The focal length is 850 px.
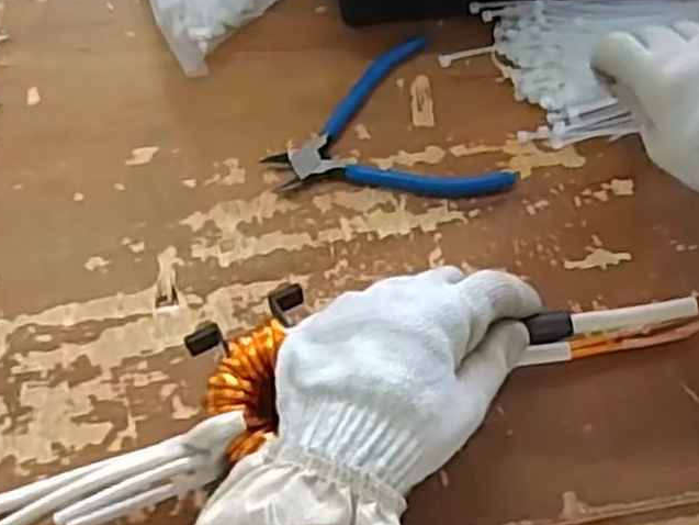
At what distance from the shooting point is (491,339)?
41.1cm

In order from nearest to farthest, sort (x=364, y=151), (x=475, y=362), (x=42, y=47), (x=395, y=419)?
(x=395, y=419), (x=475, y=362), (x=364, y=151), (x=42, y=47)

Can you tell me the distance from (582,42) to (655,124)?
0.367 ft

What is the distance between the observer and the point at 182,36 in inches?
22.39

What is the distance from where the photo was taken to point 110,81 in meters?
0.577

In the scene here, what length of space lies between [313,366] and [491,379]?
84 mm

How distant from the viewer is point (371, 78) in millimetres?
560

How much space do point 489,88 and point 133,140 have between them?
231mm

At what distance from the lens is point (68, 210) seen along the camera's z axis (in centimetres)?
53.4

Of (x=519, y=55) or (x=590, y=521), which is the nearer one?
(x=590, y=521)

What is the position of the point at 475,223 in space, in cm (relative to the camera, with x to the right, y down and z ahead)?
(7.7, -2.4, 50.9)

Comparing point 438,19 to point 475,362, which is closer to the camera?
point 475,362

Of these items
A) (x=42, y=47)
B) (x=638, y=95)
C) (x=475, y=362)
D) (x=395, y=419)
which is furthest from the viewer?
(x=42, y=47)

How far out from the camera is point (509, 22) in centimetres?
56.0

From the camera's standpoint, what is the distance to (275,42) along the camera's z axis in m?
0.583

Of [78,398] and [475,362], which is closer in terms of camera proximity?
[475,362]

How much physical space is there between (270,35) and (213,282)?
7.36 inches

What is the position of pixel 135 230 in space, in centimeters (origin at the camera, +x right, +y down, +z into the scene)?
(-12.4, -2.1, 52.3)

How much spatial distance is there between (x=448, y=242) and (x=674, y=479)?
0.587ft

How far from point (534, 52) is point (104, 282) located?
0.303 metres

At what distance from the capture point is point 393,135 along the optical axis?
54.1cm

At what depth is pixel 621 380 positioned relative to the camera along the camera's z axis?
0.457 m

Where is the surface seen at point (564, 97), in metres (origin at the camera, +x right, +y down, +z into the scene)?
(0.140, -0.107, 0.531)
